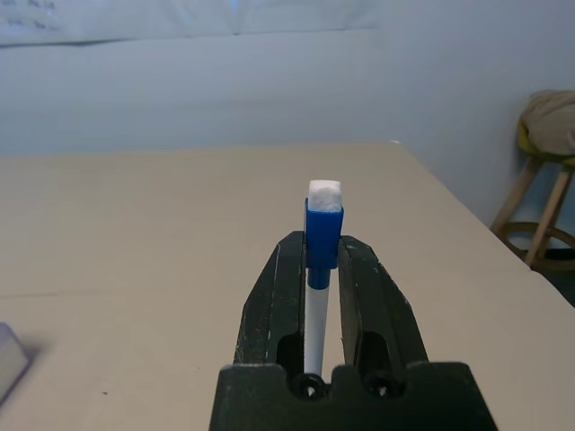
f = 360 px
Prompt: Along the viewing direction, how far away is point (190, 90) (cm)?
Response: 129.0 cm

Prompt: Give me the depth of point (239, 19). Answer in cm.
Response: 118.5 cm

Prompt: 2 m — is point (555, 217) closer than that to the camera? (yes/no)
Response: Yes

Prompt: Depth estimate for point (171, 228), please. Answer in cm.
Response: 59.5 cm

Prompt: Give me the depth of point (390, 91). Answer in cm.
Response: 130.6 cm

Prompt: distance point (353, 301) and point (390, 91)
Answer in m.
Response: 1.356 m

